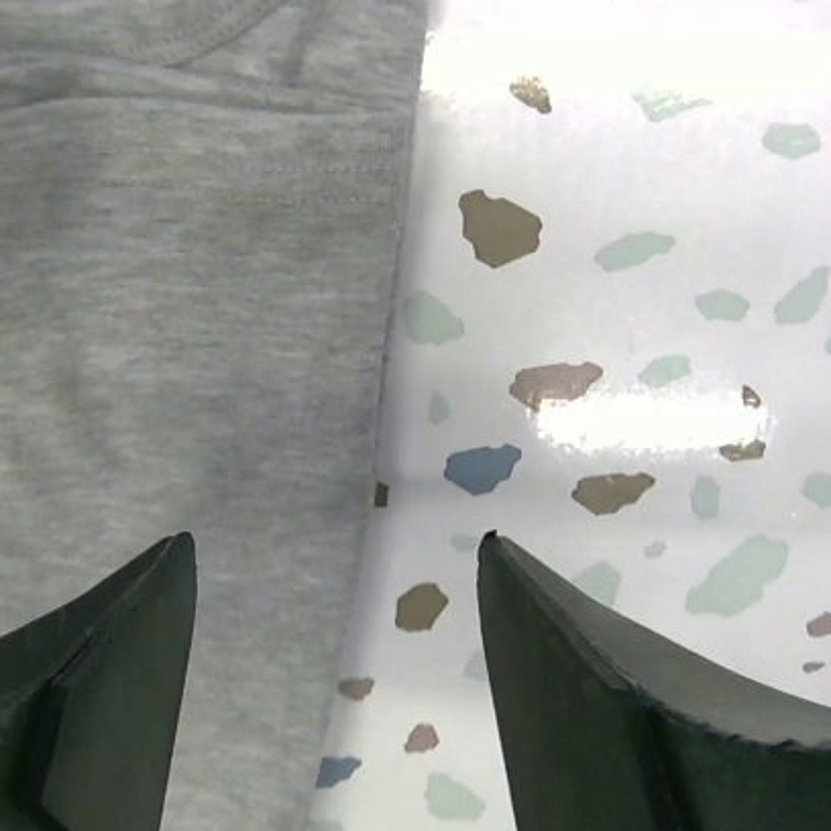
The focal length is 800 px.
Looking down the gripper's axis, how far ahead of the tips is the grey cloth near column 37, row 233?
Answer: 80 mm
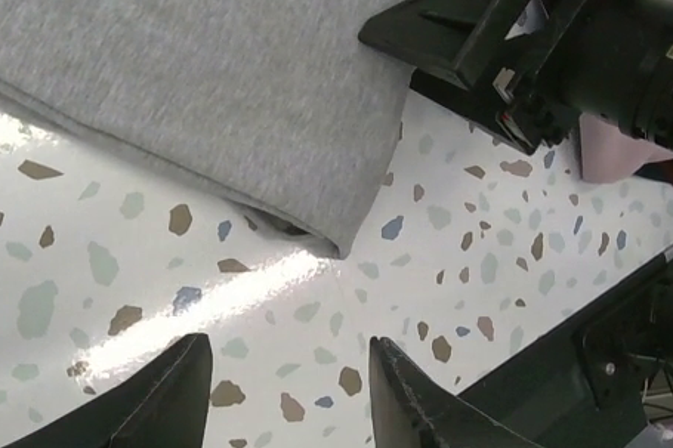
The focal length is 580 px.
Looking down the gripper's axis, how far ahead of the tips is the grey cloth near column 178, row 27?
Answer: 197 mm
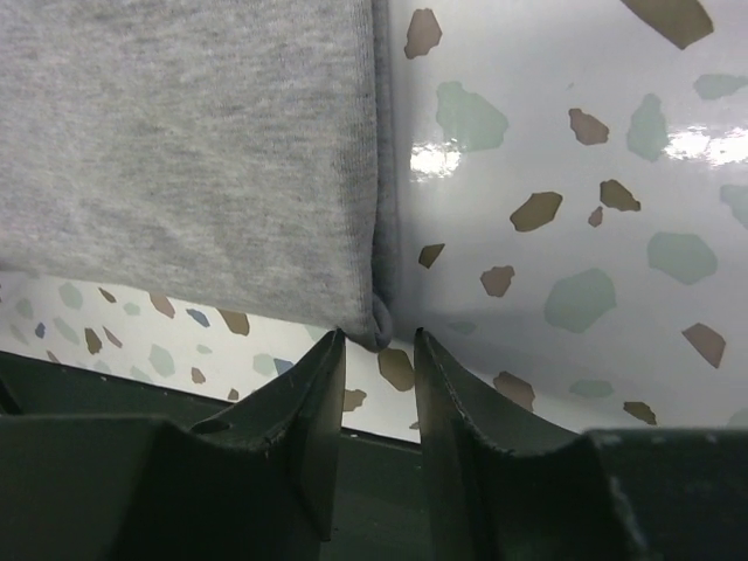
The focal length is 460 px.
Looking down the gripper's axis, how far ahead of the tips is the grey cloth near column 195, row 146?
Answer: 35 mm
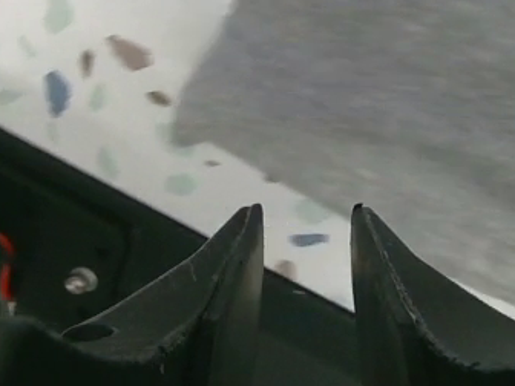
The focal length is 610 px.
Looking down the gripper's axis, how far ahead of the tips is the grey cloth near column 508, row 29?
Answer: 86 mm
